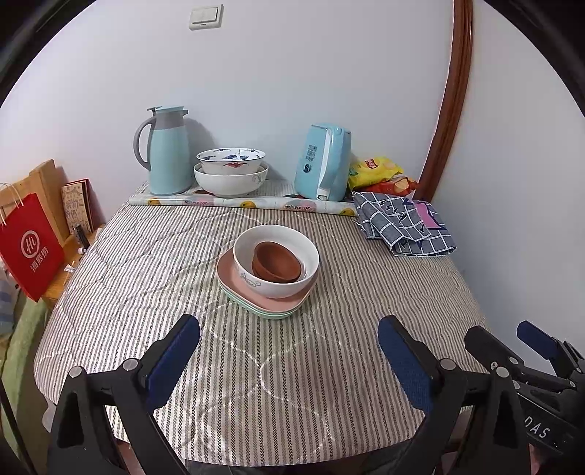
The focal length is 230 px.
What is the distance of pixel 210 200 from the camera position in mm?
504

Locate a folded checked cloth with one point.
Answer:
[403, 228]

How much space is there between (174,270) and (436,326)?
1.576 ft

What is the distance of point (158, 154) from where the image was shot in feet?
1.498

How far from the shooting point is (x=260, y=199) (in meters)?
0.522

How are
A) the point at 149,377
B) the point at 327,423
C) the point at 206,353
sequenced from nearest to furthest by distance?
the point at 149,377, the point at 327,423, the point at 206,353

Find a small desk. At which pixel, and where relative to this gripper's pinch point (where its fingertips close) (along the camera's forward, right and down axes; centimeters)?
[153,263], offset (23.3, -25.0, -1.8)

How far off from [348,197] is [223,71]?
1.709 feet

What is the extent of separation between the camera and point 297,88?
1.680 ft

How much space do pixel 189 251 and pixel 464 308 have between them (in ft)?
1.933

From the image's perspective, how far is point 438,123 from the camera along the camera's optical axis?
1.859 ft

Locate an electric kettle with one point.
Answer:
[323,162]

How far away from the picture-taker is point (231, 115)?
0.543 m

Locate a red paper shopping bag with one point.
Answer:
(31, 244)

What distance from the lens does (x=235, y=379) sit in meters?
0.244

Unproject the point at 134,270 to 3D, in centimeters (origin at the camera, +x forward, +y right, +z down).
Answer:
(34.1, -28.2, 2.9)

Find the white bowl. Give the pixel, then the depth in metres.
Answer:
(276, 281), 0.294 metres

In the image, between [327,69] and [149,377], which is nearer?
[149,377]

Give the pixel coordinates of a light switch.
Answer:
[206, 16]

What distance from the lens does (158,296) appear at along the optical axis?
1.030 feet

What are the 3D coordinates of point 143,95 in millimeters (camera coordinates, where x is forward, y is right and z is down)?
(440, -434, -475)

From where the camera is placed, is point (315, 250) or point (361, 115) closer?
point (315, 250)

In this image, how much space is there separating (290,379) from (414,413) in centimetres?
18.9
